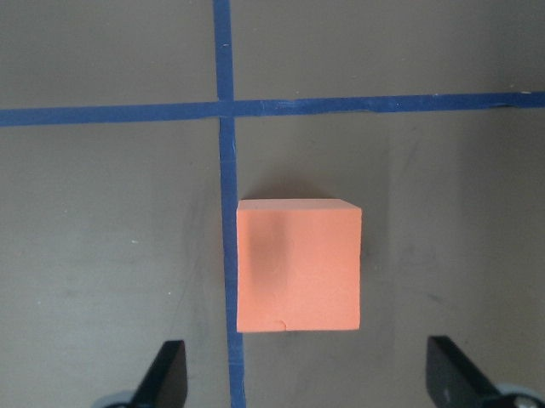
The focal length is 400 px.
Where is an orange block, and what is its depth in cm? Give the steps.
Pixel: (298, 244)
Edge pixels: (238, 265), (359, 265)
Span in the image = 359 - 238 = 121 px
Physical span: about 5.8 cm
Depth = focal length * physical span / span in the image = 400 * 5.8 / 121 = 19.2 cm
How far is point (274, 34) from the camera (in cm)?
23.5
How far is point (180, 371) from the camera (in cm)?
13.7
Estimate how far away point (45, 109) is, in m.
0.236
